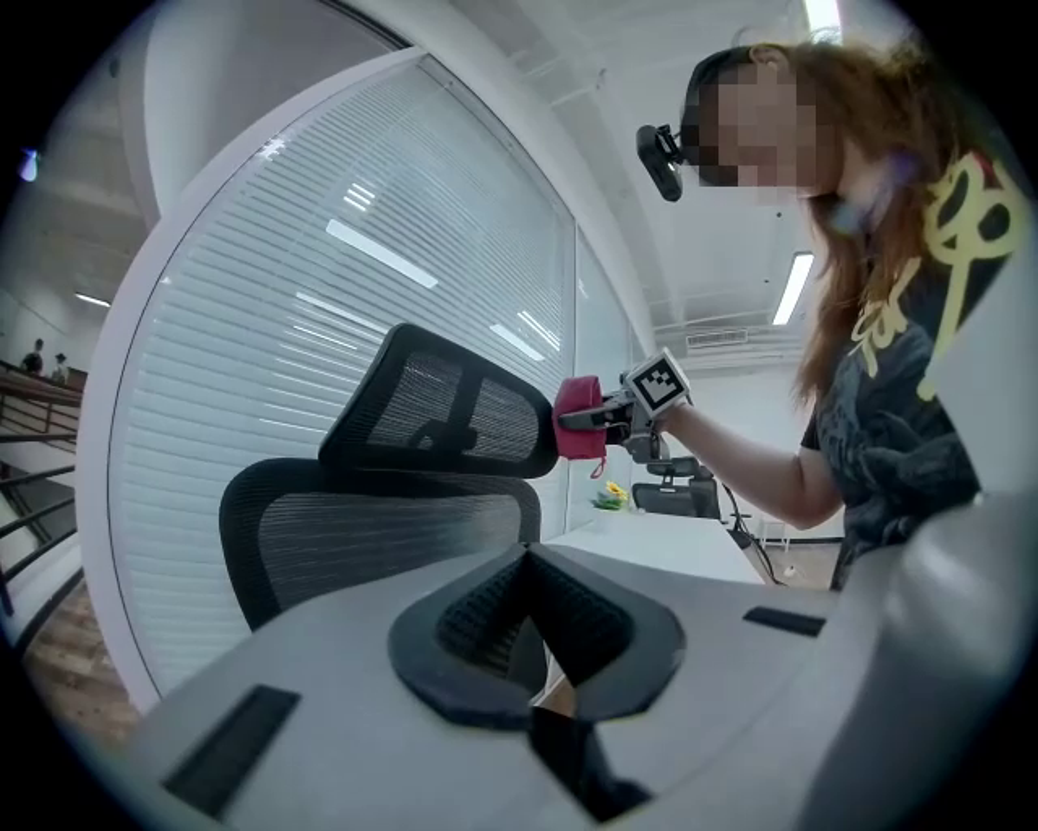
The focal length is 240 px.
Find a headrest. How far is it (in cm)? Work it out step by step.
Location: (437, 416)
Opposite edges: (436, 470), (444, 339)
Size in pixels = √((444 − 436)² + (470 − 339)²) = 131 px
Real size ≈ 17.2 cm
Depth = focal length × real size / size in pixels = 240 × 17.2 / 131 = 31.5 cm
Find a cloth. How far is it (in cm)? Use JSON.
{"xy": [576, 395], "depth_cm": 37.3}
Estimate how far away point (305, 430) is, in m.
0.291
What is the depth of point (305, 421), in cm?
29.2
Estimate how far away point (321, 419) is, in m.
0.311
